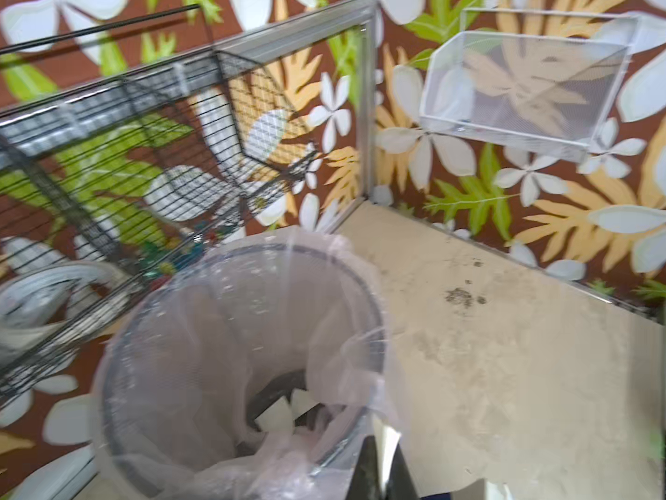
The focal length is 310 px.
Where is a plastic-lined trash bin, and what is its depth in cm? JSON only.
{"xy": [264, 322], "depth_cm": 38.9}
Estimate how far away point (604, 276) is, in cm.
69.6
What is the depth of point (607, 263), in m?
0.673
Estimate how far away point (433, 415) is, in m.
0.505
